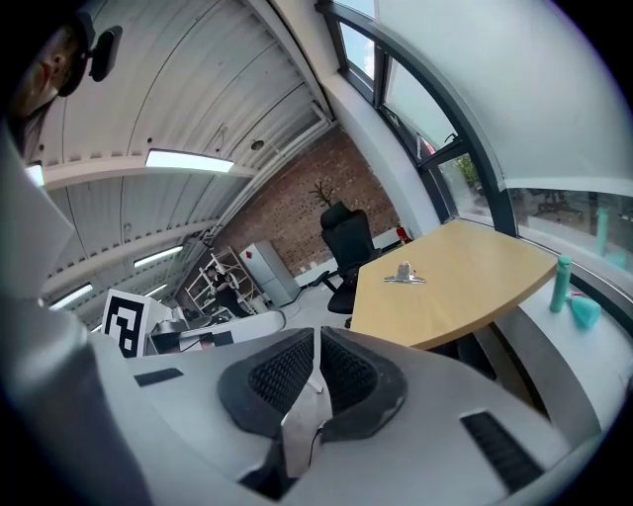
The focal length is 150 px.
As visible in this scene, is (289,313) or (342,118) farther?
(289,313)

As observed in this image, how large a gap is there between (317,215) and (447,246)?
2.656 meters

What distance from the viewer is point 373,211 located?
2678mm

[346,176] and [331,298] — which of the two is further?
[346,176]

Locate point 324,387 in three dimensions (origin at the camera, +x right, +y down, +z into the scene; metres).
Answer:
(0.063, 1.109, 0.991)

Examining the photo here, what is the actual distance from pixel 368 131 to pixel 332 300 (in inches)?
72.47

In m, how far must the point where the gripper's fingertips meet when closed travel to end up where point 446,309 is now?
0.384

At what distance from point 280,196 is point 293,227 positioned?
0.748 meters

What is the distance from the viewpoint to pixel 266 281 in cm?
317.2

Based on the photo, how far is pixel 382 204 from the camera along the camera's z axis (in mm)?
2586

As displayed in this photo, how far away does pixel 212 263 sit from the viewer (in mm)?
3486

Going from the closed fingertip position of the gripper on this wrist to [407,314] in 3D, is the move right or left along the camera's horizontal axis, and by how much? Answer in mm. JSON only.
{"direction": "right", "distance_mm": 261}

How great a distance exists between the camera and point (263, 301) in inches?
149.02

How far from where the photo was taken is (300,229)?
3.193 meters

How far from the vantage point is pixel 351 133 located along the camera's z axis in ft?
6.843

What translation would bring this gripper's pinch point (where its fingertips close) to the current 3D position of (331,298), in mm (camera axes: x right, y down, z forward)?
(139, 358, 1217)

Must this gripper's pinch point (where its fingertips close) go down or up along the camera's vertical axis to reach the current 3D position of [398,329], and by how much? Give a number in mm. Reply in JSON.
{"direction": "down", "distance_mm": 147}

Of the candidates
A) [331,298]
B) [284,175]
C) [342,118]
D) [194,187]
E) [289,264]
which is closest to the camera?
[331,298]

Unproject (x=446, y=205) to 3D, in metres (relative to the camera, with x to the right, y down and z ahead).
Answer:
(1.439, -0.544, 1.320)

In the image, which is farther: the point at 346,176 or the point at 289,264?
the point at 289,264

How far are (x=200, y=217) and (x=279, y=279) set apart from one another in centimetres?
257.2

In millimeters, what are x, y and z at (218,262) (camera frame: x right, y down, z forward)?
(-2515, 218, 3394)

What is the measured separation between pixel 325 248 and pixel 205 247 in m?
3.875

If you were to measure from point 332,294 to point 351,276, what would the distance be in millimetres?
1358

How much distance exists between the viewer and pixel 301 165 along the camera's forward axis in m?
2.761

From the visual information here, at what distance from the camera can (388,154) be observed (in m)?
1.383

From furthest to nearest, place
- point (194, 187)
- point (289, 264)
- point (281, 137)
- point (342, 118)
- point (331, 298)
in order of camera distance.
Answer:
point (289, 264), point (281, 137), point (194, 187), point (342, 118), point (331, 298)
